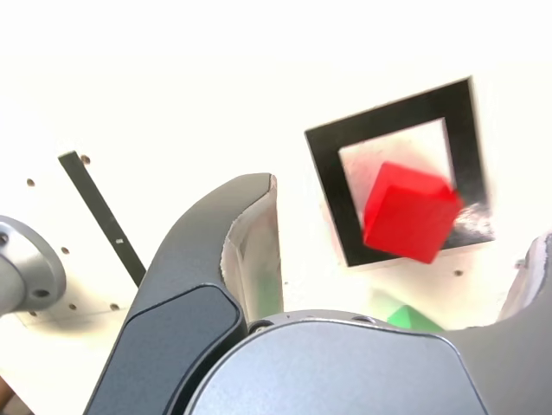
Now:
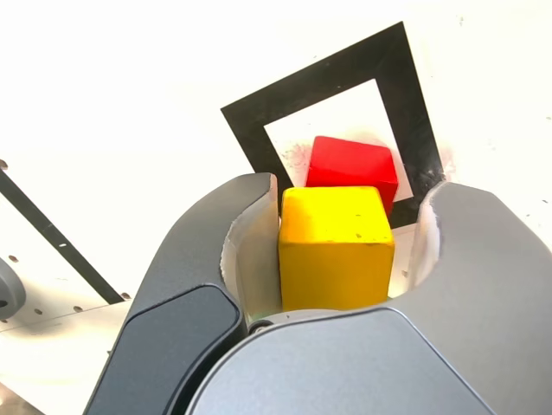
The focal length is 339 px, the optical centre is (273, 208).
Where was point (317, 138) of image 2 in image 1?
[384, 163]
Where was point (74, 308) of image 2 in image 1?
[111, 306]
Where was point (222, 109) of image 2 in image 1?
[306, 132]
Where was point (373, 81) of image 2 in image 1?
[442, 119]
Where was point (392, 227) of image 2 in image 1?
[438, 250]
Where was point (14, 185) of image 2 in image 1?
[89, 178]
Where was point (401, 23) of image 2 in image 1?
[470, 77]
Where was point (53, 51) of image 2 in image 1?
[164, 67]
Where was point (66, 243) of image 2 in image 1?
[123, 239]
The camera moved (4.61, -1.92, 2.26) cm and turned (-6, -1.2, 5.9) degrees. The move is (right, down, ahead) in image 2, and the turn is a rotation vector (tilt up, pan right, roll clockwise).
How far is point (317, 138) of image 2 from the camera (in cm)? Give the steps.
Match in image 1: (384, 163)
Lens distortion: small
With the camera's turn undone = (384, 163) rotated by (6, 1.2, -5.9) degrees = (387, 114)
Shift in x = 387 − 317 = 70 px
Pixels from centre = 387 − 273 = 114 px
Depth = (focal length × move right − pixels from centre × move ahead) / shift = (339 × 4.61 − 114 × 2.26) / 70 = (1562.79 − 257.64) / 70 = 1305.15 / 70 = 18.6 cm
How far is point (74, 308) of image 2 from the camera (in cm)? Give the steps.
Match in image 1: (111, 306)
Lens distortion: small
With the camera's turn undone = (111, 306) rotated by (6, 1.2, -5.9) degrees = (132, 283)
Shift in x = 132 − 74 = 58 px
Pixels from centre = 132 − 273 = -141 px
Depth = (focal length × move right − pixels from centre × move ahead) / shift = (339 × 4.61 − (-141) × 2.26) / 58 = (1562.79 − (-318.66)) / 58 = 1881.45 / 58 = 32.4 cm
